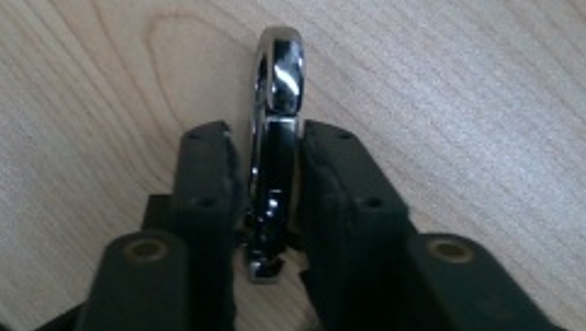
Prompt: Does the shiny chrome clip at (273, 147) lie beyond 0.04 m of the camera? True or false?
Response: true

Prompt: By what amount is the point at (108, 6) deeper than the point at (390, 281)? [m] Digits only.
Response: 0.030

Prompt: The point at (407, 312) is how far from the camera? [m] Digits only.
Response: 0.073

